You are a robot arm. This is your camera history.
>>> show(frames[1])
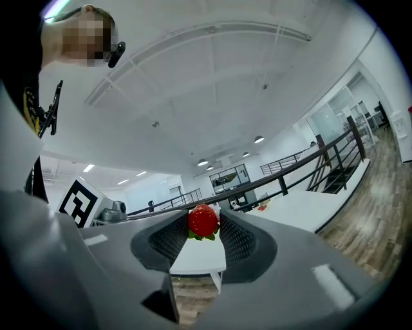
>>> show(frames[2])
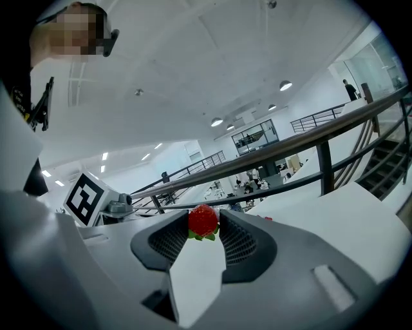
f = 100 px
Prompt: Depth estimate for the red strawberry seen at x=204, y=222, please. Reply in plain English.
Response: The camera is separated from the red strawberry seen at x=204, y=222 by 0.12 meters.

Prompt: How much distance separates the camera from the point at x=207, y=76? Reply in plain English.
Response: From the lens, the point at x=207, y=76 is about 2.54 meters away.

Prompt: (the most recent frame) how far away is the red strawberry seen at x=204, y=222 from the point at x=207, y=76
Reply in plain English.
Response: The estimated distance from the red strawberry seen at x=204, y=222 to the point at x=207, y=76 is 3.77 meters.

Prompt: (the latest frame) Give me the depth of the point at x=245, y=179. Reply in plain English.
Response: The camera's distance to the point at x=245, y=179 comes out to 7.23 meters.

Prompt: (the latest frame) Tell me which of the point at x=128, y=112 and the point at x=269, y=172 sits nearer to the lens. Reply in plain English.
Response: Of the two, the point at x=128, y=112 and the point at x=269, y=172, the one nearest the camera is the point at x=128, y=112.

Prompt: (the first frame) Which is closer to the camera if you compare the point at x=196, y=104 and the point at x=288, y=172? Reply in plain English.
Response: Checking the point at x=196, y=104 against the point at x=288, y=172, the one with less depth is the point at x=288, y=172.

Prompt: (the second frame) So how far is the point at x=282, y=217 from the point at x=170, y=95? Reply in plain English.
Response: The point at x=282, y=217 and the point at x=170, y=95 are 3.71 meters apart.

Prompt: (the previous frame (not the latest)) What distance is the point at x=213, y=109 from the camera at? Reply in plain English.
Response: The point at x=213, y=109 sits 3.17 meters from the camera.

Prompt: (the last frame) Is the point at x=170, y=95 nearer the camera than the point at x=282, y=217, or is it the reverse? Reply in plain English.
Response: Of the point at x=282, y=217 and the point at x=170, y=95, the one nearer the lens is the point at x=282, y=217.

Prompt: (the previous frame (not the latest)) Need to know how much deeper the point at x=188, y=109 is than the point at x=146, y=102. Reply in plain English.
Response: Measured from the camera, the point at x=188, y=109 sits behind the point at x=146, y=102 by 0.76 meters.

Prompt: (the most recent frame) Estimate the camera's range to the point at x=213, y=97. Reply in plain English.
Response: The point at x=213, y=97 lies at roughly 3.68 meters from the camera.

